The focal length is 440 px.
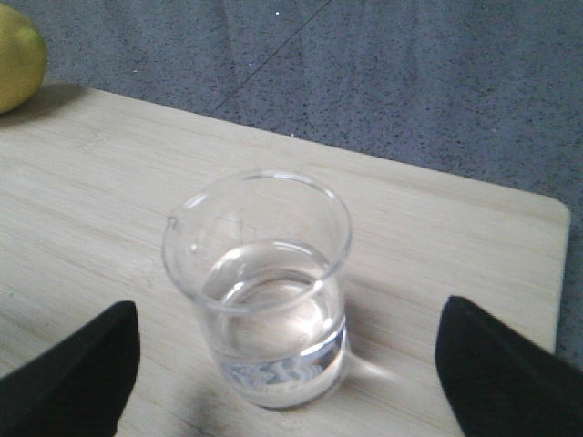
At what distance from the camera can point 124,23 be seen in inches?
17.06

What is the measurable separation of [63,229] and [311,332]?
13.6 centimetres

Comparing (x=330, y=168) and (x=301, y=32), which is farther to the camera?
(x=301, y=32)

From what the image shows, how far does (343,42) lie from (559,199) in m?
0.221

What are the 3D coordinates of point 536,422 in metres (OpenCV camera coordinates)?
(0.040, 0.035, 0.074)

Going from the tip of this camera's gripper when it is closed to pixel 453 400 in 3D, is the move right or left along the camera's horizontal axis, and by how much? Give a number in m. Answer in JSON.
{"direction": "right", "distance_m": 0.038}

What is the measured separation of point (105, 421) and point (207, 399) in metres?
0.056

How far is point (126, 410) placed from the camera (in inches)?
4.01

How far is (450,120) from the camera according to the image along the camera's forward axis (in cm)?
27.9

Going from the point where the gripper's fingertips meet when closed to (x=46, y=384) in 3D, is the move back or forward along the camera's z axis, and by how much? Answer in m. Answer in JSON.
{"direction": "back", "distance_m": 0.041}

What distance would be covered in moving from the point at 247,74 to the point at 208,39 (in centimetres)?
8.0

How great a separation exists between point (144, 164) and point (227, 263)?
117mm

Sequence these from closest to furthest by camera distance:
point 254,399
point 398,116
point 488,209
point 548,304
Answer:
point 254,399, point 548,304, point 488,209, point 398,116

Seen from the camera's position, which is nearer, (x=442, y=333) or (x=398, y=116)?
(x=442, y=333)

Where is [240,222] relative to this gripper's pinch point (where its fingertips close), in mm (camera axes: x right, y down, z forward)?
(-18, -28, 21)

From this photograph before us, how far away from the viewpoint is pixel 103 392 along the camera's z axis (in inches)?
3.61

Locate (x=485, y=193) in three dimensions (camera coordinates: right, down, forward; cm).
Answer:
(8.6, -0.7, 20.3)

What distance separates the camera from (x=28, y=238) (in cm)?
20.4

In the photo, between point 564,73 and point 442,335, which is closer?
point 442,335

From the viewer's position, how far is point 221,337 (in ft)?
0.436

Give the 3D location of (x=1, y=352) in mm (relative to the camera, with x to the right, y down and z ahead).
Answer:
(-105, 52, 161)

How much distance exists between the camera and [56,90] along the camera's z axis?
304 millimetres

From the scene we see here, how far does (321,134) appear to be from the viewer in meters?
0.279

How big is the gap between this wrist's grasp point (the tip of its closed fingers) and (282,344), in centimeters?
1.7

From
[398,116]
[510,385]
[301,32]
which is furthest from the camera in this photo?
[301,32]

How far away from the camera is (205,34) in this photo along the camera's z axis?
40.4cm
